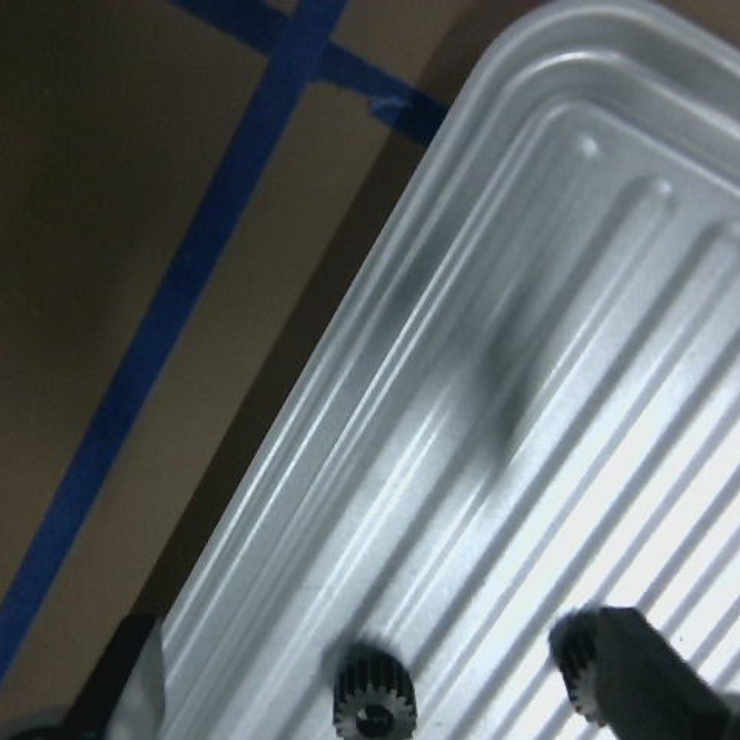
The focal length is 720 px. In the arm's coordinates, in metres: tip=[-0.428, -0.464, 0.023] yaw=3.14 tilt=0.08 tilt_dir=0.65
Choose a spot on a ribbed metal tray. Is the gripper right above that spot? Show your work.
Ribbed metal tray: at (546, 415)
Where the gripper would land: (374, 571)
Offset right in the image: about 0.043 m
Offset up in the image: about 0.042 m
Image right, in the arm's axes = (cos(yaw), sin(yaw)) = (cos(3.14), sin(3.14)) = (-1.000, 0.002)
Image up, in the arm's axes = (-sin(yaw), cos(yaw)) = (-0.002, -1.000)
Move = offset right * image right + offset up * image up = 0.043 * (-1.000, 0.002) + 0.042 * (-0.002, -1.000) = (-0.043, -0.042) m
Goal = tip + move = (-0.428, -0.464) + (-0.043, -0.042) = (-0.471, -0.506) m
Length of the move = sqrt((-0.043)^2 + (-0.042)^2) = 0.060 m
Lined up (within 0.02 m)? 0.060 >= 0.02, so no
